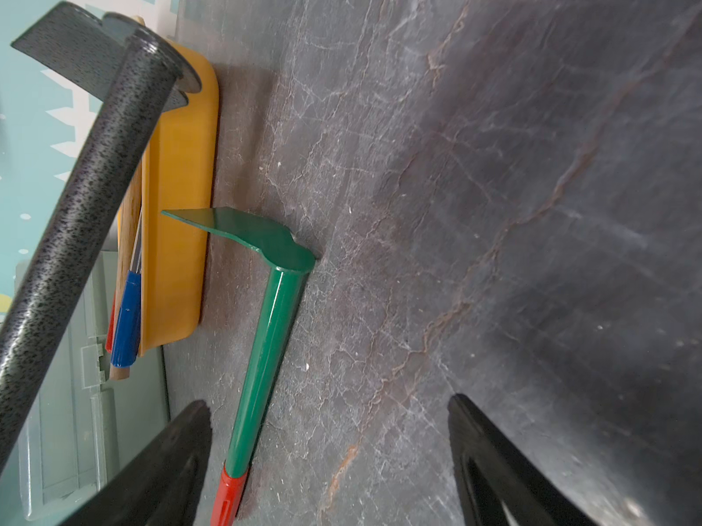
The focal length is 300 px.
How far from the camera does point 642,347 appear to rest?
9.2cm

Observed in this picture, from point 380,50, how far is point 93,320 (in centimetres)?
65.0

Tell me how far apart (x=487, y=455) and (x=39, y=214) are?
2.640 ft

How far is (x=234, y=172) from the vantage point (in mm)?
283

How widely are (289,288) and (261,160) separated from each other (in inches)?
4.52

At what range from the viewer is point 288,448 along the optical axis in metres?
0.238

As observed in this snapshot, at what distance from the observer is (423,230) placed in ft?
0.453

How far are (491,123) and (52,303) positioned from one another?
0.672 feet

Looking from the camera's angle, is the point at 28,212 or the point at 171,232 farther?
the point at 28,212

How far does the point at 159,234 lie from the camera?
0.287 m

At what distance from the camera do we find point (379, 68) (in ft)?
0.489

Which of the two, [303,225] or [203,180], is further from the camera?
[203,180]

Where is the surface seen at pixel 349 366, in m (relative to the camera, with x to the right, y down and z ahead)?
(-0.002, 0.058, 0.180)

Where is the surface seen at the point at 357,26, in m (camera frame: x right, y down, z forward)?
(0.003, -0.119, 0.157)

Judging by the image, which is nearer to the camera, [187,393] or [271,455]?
[271,455]

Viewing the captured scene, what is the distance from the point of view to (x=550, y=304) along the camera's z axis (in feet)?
0.348

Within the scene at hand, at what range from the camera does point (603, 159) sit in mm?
94

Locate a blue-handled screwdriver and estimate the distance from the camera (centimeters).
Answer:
(125, 318), 32.5 centimeters
